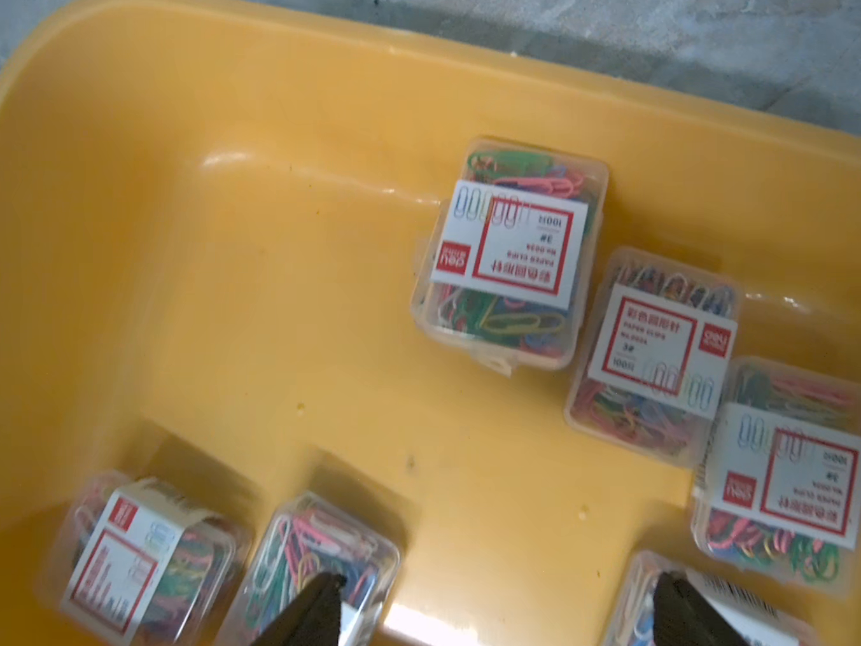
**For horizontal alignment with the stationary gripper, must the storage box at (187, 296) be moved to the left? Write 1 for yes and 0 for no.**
0

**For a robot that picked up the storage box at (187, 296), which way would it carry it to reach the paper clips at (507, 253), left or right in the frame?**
Right.

